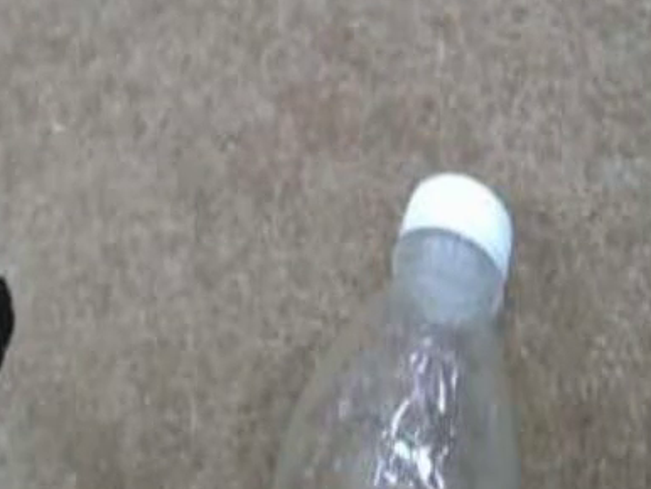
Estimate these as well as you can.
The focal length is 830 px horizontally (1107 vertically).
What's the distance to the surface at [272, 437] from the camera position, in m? Approximately 0.253 metres.
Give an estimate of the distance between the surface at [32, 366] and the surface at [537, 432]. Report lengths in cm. Approximately 16.6 centimetres.
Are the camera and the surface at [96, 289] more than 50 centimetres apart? Nope.
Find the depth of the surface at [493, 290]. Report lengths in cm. Approximately 22.9 centimetres.
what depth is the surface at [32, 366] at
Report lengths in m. Approximately 0.277 metres.
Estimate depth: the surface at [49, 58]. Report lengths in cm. Approximately 34.0 centimetres.
